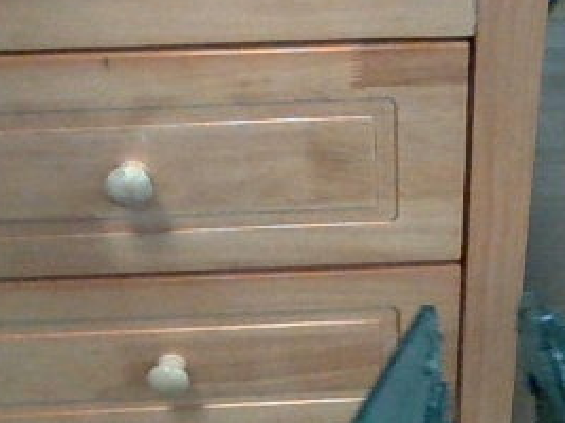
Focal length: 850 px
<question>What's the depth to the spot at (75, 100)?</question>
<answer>18.0 inches</answer>
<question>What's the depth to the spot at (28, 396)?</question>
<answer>23.5 inches</answer>
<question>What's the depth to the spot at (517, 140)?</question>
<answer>17.9 inches</answer>
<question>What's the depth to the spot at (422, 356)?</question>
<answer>3.6 inches</answer>
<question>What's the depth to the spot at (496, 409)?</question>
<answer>23.0 inches</answer>
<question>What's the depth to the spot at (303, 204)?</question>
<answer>19.3 inches</answer>
